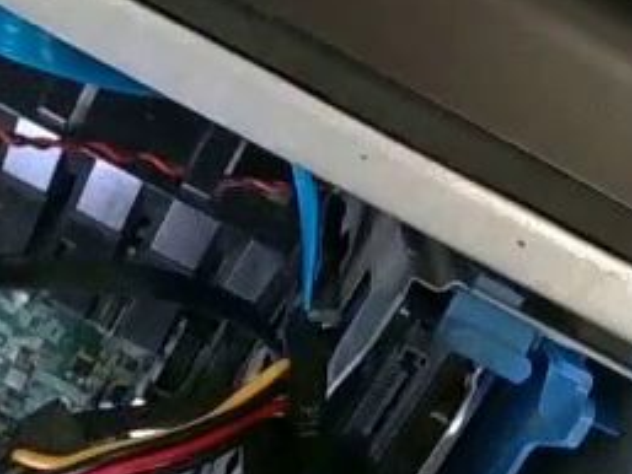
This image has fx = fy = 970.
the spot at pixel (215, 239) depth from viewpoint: 23 cm
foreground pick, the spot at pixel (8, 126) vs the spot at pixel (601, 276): The spot at pixel (601, 276)
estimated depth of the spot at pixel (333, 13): 15 cm
